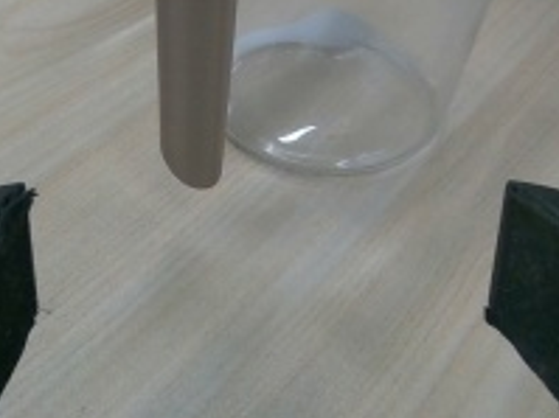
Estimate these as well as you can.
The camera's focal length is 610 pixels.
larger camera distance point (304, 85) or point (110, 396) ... Point (304, 85)
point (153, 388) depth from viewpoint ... 0.14m
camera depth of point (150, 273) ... 0.15m
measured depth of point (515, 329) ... 0.09m
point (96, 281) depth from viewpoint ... 0.15m
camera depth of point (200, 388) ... 0.14m
